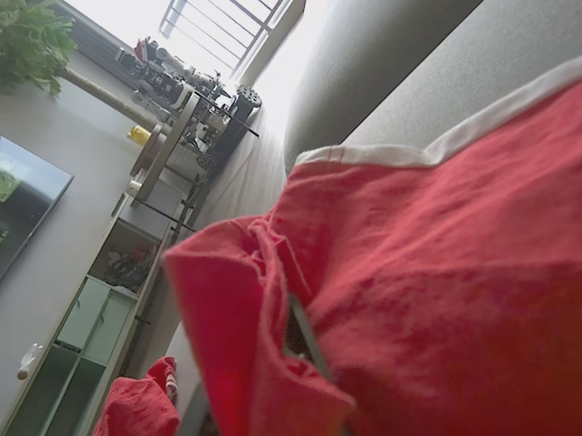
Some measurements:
How much more depth does the spot at pixel x=185, y=160 have than the spot at pixel x=50, y=353 (metres)?
Answer: 1.38
What depth does the camera see the spot at pixel x=287, y=31 at (metres)?
Answer: 3.73
distance from camera to the spot at pixel x=226, y=131 (metres)?
Answer: 3.03
Tell me whether the spot at pixel x=79, y=336 is closer to the camera than the spot at pixel x=67, y=204. Write 1 for yes and 0 for no.
Answer: 1
depth of the spot at pixel x=147, y=191
(Unit: metres)
Answer: 2.36
How far does the spot at pixel x=50, y=353 sit from the spot at pixel x=287, y=31 (metres)?
Answer: 3.15
For the log: distance between the spot at pixel x=147, y=191 and the spot at pixel x=79, y=336 (metres)?
Answer: 0.89
